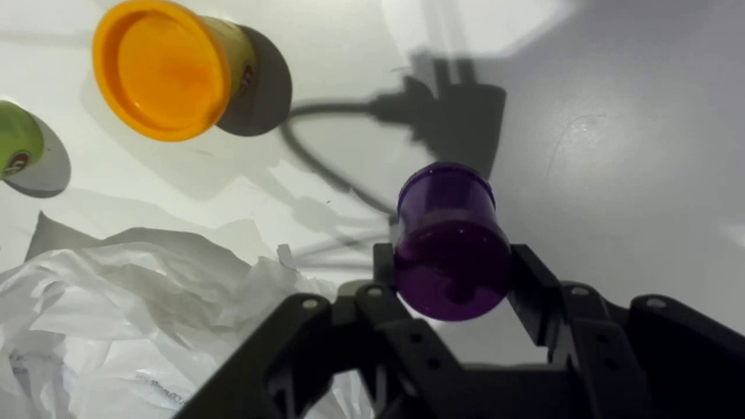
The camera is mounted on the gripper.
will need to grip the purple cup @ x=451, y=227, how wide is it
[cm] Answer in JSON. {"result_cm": 3.9}
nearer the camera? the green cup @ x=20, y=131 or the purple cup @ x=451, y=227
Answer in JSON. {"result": "purple cup"}
